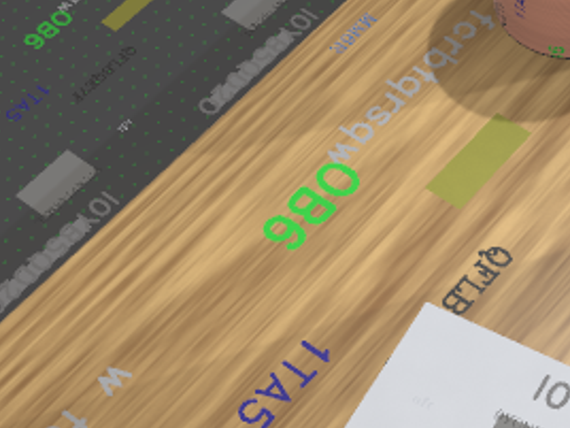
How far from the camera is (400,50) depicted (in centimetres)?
64.0

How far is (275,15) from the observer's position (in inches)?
68.41

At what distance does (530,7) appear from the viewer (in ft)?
1.99

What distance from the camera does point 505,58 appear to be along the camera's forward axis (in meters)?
0.63

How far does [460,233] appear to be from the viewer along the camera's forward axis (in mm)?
584

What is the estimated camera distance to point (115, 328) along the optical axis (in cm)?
58.0
